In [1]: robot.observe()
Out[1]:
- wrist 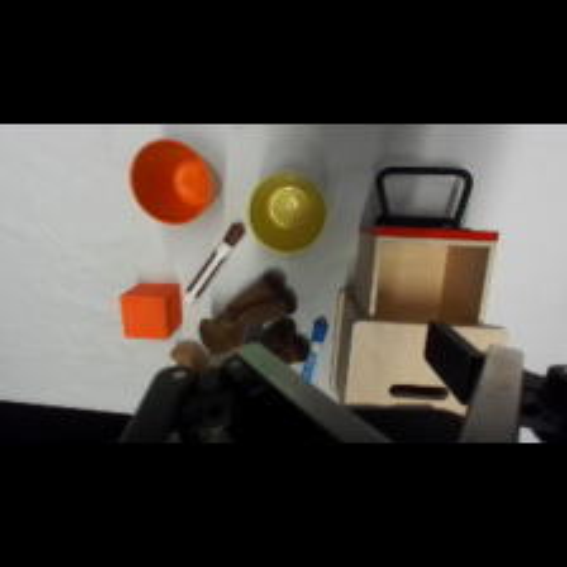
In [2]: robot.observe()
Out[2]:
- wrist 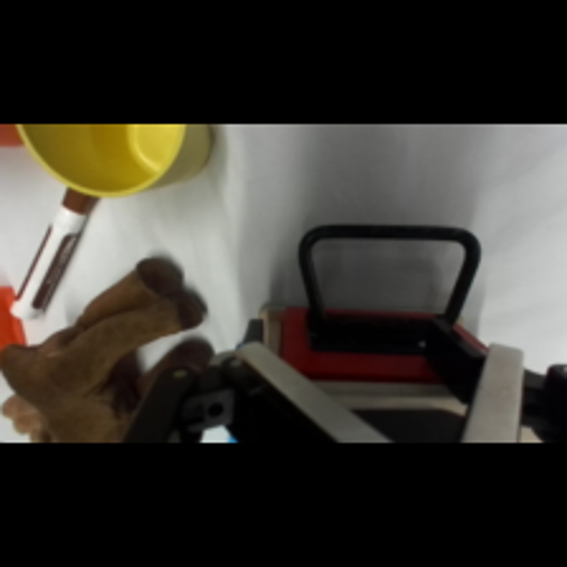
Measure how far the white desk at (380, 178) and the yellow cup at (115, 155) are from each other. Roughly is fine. 18 cm
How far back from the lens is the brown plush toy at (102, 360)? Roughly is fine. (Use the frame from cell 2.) 20 cm
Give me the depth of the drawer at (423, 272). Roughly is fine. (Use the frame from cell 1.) 39 cm
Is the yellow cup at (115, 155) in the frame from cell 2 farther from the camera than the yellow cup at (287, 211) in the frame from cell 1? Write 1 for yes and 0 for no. 0
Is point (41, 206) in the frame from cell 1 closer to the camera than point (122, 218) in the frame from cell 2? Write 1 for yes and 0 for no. 0
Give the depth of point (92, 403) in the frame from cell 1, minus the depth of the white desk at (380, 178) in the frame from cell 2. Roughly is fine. 27 cm
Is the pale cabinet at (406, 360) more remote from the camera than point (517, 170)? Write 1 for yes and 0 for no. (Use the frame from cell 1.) 0
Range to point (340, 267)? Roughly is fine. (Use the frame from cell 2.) 23 cm
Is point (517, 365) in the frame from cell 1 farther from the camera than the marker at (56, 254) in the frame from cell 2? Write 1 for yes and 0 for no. 0
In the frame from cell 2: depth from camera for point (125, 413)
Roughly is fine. 22 cm
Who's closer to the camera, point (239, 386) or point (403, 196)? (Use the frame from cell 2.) Point (239, 386)
